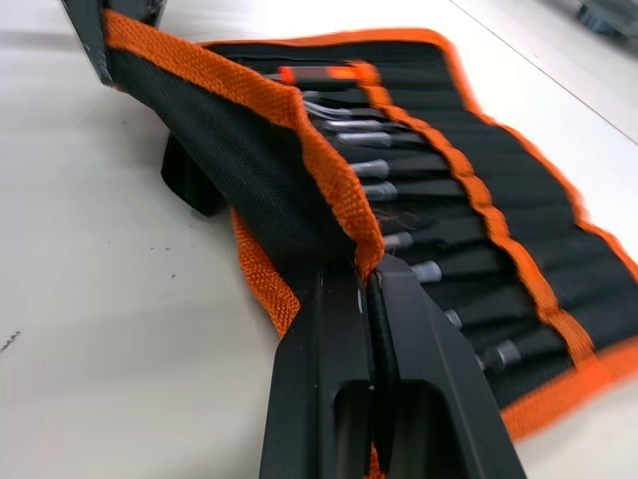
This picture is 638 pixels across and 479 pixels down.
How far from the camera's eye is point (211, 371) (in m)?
0.104

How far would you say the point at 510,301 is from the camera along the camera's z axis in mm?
131

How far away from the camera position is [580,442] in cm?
10.8

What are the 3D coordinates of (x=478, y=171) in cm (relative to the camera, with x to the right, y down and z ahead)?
(7.0, -2.8, 17.0)

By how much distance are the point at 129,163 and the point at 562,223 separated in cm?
17.6

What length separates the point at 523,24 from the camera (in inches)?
15.47

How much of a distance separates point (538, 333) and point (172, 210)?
0.128 metres

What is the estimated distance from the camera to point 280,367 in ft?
0.206

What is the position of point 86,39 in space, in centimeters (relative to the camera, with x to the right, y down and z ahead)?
(-6.7, -5.7, 11.3)

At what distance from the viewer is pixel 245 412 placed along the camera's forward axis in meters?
0.099

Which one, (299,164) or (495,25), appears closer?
(299,164)

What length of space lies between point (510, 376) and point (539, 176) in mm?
105

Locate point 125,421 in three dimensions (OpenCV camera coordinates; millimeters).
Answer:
(-46, 44, 92)

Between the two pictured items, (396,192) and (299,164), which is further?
(396,192)

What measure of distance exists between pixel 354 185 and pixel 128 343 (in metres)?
0.073

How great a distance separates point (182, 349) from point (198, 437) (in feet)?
0.075

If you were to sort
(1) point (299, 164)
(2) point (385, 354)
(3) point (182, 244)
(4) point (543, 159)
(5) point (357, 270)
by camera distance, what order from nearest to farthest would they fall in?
(2) point (385, 354) → (5) point (357, 270) → (1) point (299, 164) → (3) point (182, 244) → (4) point (543, 159)

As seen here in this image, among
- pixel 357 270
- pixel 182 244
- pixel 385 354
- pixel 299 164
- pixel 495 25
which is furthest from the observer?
pixel 495 25

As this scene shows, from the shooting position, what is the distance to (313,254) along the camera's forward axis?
4.27 inches

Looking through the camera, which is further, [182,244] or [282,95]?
[182,244]

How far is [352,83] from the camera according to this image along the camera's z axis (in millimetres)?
194

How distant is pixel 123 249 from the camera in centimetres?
12.2

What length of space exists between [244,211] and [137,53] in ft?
0.173
